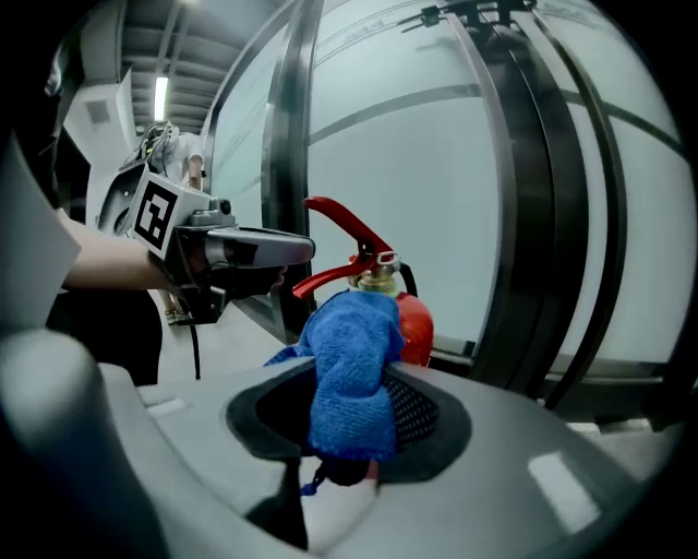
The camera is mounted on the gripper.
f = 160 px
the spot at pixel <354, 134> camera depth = 39.4 cm.
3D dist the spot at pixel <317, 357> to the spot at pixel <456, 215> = 37.8 cm.
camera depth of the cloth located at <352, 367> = 8.5 cm.
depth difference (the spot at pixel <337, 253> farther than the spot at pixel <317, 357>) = 43.1 cm.
